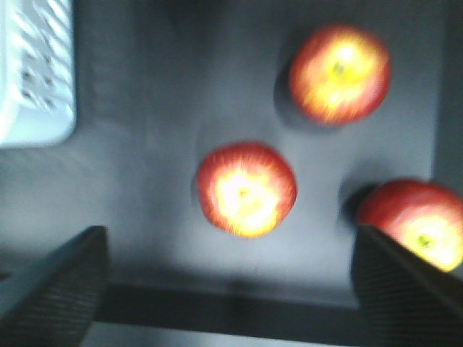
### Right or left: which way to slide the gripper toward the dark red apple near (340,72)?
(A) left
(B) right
B

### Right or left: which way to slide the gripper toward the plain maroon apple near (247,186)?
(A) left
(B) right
B

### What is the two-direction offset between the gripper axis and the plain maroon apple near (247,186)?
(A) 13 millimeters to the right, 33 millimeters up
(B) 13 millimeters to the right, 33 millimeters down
B

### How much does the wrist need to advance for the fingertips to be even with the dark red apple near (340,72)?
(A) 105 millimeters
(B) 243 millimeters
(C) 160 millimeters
C

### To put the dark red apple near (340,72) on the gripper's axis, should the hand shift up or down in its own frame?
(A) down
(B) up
B

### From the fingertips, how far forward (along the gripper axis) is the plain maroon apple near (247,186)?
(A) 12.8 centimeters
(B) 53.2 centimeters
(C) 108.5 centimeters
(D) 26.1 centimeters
A

